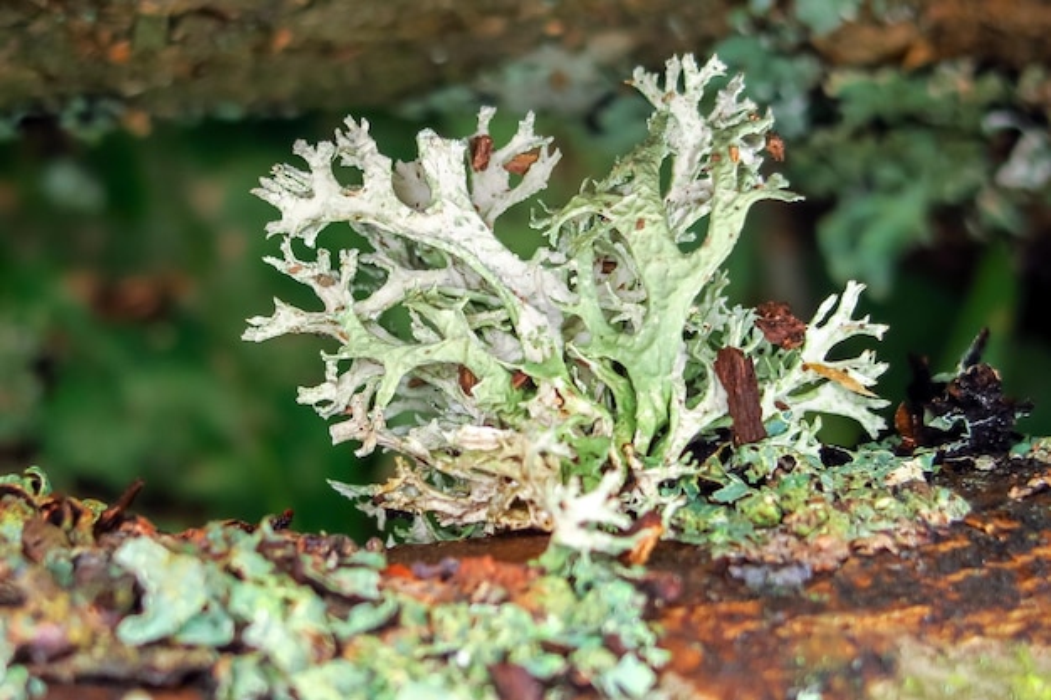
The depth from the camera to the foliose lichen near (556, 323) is 142 millimetres.
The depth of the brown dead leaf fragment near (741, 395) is 139 millimetres.
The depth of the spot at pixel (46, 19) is 188 millimetres.
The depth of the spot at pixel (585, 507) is 122 millimetres.
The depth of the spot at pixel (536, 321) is 139 millimetres.
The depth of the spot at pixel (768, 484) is 138 millimetres.
